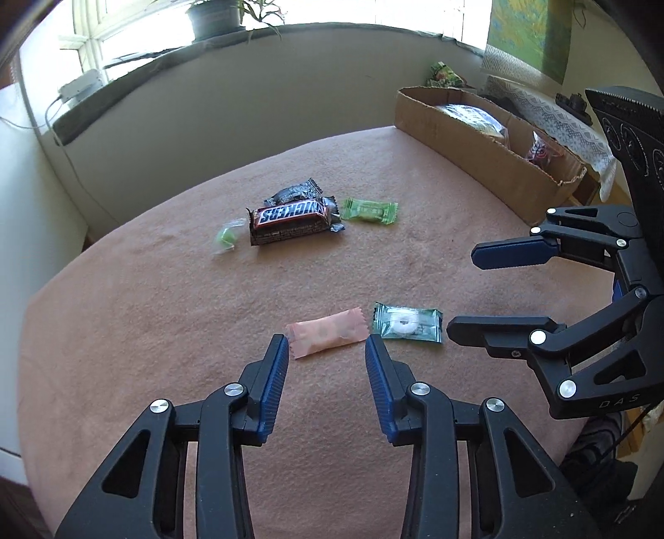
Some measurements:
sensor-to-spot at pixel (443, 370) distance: 5.3in
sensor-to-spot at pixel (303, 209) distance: 7.7in
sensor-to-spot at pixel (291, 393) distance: 5.3in
